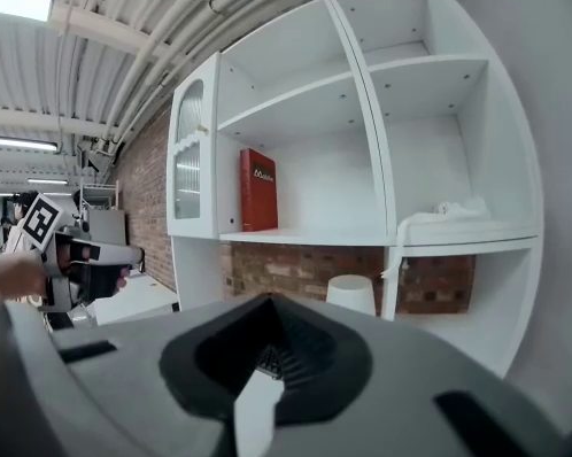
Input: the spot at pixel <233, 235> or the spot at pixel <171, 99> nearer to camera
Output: spot at pixel <233, 235>
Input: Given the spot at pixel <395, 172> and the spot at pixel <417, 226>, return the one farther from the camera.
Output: spot at pixel <395, 172>
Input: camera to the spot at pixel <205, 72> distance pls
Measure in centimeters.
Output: 42.9
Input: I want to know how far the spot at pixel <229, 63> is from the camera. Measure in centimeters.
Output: 44.8
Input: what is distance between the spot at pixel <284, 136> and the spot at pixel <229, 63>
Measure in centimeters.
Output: 35.8
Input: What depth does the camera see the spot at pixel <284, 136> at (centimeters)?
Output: 51.6
